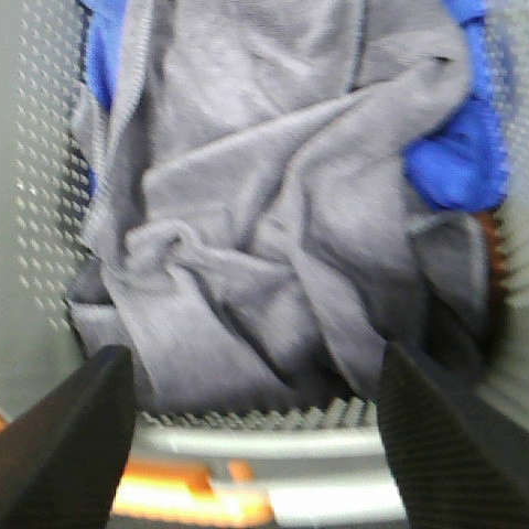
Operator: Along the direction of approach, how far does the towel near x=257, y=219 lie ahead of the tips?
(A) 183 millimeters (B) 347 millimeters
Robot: A
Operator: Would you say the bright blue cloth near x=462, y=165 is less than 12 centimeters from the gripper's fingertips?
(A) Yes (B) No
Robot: B
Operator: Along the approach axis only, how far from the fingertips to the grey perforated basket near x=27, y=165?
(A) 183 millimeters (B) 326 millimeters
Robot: A
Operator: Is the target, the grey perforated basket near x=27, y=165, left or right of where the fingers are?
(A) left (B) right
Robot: A
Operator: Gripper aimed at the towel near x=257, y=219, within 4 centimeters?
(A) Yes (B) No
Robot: A
